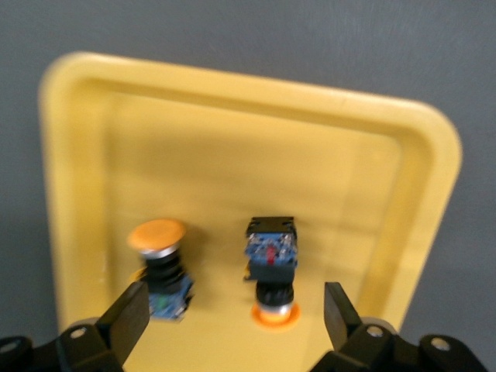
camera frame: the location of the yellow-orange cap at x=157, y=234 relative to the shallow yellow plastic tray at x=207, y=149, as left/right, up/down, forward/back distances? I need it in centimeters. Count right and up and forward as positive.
[-3.8, -6.4, 0.3]
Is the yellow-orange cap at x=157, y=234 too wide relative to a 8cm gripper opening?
No.
